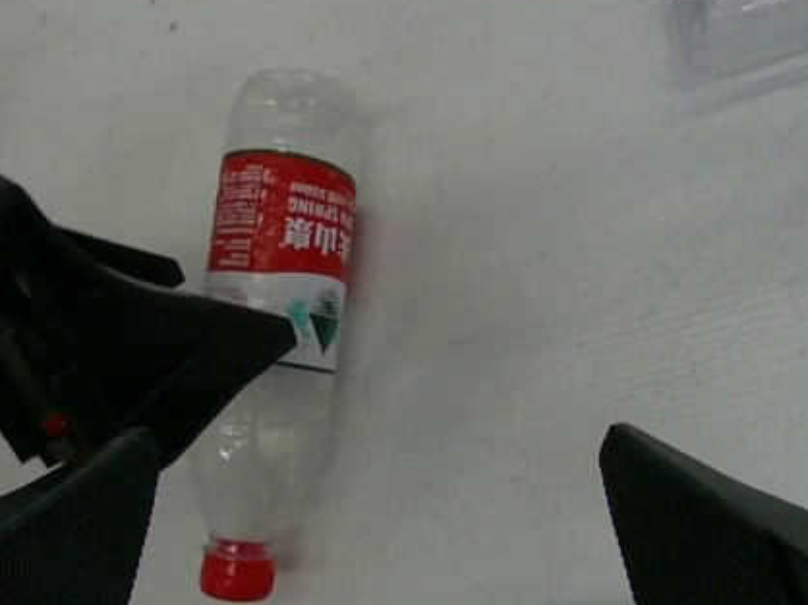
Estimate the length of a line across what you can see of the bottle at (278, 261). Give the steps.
Actual size: about 22.4 cm
Edge pixels: (236, 599), (303, 72)
Apparent size = sqrt((303 - 236)^2 + (599 - 72)^2) = 531 px
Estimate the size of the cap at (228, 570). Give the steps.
Actual size: about 3.1 cm
Edge pixels: (202, 568), (275, 575)
Apparent size = sqrt((275 - 202)^2 + (575 - 568)^2) = 73 px
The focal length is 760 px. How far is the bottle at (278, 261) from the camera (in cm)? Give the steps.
Depth = focal length * actual size / apparent size = 760 * 22.4 / 531 = 32.1 cm
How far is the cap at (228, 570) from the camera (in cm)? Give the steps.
Depth = focal length * actual size / apparent size = 760 * 3.1 / 73 = 32.3 cm
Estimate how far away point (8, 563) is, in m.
0.092
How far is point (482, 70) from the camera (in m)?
0.344
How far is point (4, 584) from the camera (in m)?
0.091
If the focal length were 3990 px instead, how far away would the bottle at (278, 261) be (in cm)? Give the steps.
Depth = focal length * actual size / apparent size = 3990 * 22.4 / 531 = 168.3 cm
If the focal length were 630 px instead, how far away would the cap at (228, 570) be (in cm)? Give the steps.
Depth = focal length * actual size / apparent size = 630 * 3.1 / 73 = 26.8 cm
